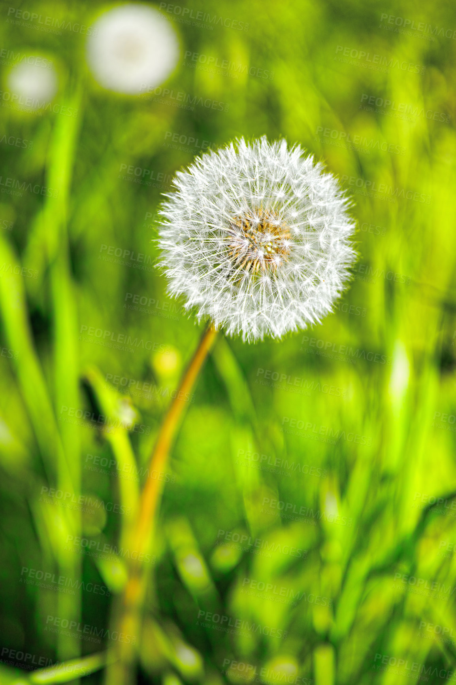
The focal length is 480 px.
From the viewpoint of this photo, the seed head center is 0.10 m away.
To fit around the fluffy white seed located at (257,239), the fingers should spread 0.04 m.
